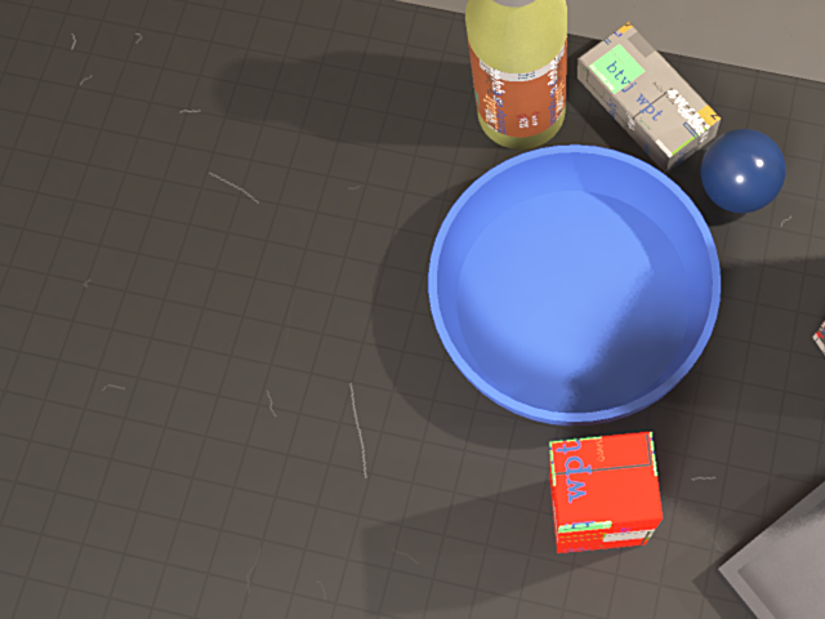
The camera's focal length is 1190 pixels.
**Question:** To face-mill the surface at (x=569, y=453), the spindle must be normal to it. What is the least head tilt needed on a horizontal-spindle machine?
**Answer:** 90°

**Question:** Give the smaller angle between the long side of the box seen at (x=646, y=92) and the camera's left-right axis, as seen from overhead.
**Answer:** 53°

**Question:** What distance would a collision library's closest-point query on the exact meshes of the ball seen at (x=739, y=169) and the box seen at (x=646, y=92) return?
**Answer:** 0.3 in

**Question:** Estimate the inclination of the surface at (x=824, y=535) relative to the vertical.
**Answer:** 90°

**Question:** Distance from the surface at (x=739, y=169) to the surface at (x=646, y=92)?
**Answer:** 2.8 in

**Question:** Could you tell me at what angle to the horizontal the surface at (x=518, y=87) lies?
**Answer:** 90°

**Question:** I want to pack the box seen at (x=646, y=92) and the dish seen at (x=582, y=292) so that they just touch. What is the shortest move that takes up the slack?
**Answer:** 0.6 in

